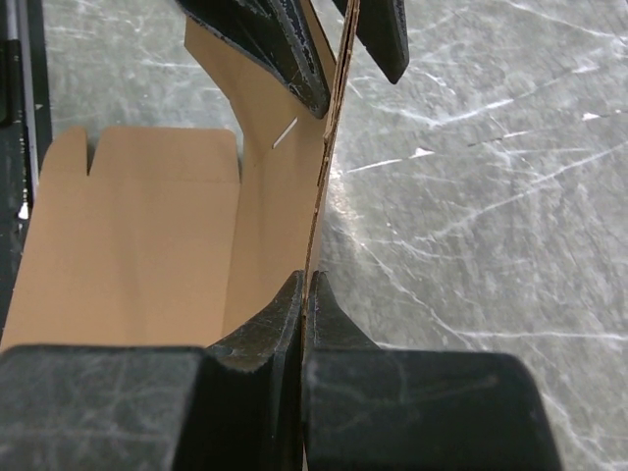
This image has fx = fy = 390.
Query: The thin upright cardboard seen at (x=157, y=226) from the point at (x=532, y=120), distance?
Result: Estimated: 436 mm.
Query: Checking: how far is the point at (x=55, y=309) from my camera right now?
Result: The point at (x=55, y=309) sits about 403 mm away.
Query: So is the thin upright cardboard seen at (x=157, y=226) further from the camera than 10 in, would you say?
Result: yep
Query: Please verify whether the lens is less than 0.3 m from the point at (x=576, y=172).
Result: nope
